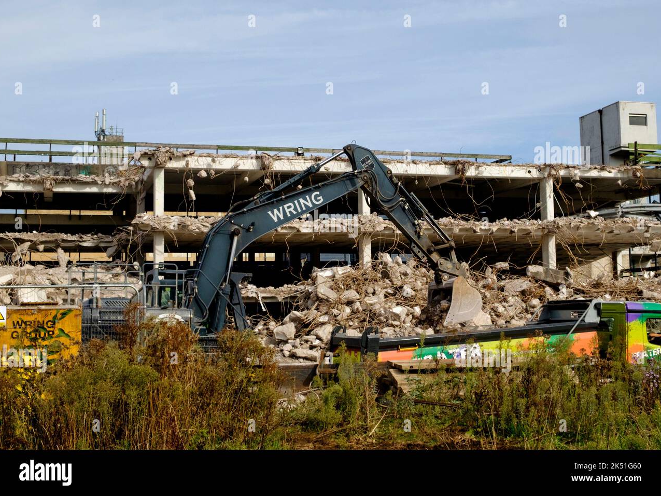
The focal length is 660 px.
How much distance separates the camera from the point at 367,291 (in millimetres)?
20829

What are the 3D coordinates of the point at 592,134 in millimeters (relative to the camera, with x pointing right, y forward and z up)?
(15026, 38100, 6519)

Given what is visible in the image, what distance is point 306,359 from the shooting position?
661 inches

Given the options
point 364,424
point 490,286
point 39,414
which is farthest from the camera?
point 490,286

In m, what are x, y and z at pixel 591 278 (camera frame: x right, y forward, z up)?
(9.48, 24.19, -1.10)

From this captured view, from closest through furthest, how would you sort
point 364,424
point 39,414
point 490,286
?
point 39,414
point 364,424
point 490,286

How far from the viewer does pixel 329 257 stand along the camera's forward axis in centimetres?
3459

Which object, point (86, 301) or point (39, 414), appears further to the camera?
point (86, 301)

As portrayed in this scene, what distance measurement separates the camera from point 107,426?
739cm

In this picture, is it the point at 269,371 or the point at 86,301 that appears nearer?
the point at 269,371

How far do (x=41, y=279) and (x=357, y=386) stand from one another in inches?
610

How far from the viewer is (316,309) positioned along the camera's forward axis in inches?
788

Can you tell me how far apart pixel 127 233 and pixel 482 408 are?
19.7 m

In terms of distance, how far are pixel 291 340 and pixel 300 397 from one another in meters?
6.88

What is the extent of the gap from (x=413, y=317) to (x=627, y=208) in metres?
13.6

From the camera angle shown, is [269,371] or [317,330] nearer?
[269,371]

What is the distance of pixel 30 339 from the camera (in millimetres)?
9436

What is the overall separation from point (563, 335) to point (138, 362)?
7746 millimetres

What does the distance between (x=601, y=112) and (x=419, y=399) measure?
108 ft

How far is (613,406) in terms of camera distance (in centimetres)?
876

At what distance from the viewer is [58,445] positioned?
724cm

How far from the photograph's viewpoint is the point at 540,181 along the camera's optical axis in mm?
27832

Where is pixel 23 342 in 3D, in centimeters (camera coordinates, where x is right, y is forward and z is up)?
(-433, 937, -133)
